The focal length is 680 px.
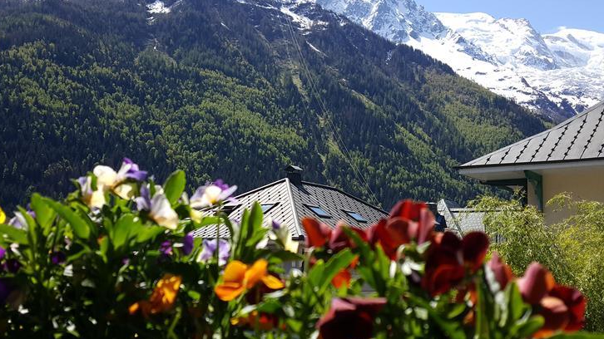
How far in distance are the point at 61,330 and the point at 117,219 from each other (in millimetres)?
257

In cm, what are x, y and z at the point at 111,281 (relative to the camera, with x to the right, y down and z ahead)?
(-39, 23, 140)

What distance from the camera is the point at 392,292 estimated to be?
1.11m

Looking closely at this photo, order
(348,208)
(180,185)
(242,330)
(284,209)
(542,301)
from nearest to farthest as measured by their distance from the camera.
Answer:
(542,301) → (242,330) → (180,185) → (284,209) → (348,208)

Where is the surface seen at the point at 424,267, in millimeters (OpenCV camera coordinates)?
(204, 163, 1130)

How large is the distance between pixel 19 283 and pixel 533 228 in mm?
7646

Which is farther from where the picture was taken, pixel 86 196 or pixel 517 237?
pixel 517 237

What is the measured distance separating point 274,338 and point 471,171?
40.6 ft

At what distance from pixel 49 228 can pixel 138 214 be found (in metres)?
0.22

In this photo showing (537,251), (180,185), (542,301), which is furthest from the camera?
(537,251)

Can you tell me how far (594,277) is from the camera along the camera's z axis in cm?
770

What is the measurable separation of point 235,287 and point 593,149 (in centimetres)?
1212

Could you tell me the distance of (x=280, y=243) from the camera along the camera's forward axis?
1.48 meters

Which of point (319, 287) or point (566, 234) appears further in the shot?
point (566, 234)

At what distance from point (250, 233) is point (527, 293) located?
655 millimetres

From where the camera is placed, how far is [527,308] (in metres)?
1.06

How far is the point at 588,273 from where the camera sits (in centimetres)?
772

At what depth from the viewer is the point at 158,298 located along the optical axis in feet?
4.32

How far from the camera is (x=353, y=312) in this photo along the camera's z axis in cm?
105

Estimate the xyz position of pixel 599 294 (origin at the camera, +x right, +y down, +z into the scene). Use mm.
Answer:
(3342, 1407, 7640)

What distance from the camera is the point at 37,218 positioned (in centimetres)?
145

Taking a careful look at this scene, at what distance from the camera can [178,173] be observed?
158cm

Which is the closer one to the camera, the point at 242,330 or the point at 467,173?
the point at 242,330
